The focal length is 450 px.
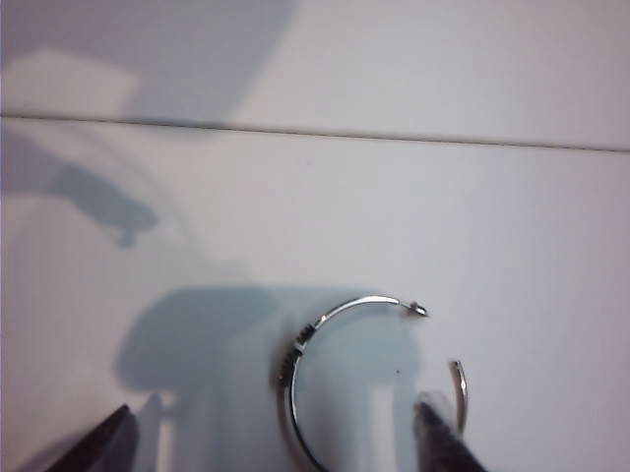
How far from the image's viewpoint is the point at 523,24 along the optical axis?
0.190 m

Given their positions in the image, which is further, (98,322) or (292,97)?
(292,97)

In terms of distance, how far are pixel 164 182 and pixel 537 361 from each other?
0.130 m

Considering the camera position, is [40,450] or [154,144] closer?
[40,450]

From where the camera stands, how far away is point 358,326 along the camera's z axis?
0.135m

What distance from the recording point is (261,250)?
0.455ft

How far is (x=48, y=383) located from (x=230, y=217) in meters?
0.066

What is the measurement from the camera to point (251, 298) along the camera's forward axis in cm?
13.3

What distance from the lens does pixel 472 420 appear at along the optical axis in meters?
0.132

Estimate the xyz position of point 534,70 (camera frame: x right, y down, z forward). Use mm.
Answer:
(87, -67, 183)

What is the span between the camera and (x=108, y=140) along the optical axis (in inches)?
5.61

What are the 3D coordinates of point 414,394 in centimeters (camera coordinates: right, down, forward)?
(2.8, 4.7, 13.1)

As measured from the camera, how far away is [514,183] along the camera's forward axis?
0.163 m

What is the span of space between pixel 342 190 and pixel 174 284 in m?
0.061

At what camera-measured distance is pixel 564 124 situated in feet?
0.577

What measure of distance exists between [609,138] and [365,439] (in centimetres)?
14.8

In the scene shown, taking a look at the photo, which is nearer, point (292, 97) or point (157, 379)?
point (157, 379)

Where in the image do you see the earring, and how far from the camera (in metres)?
(340, 378), 0.130 metres
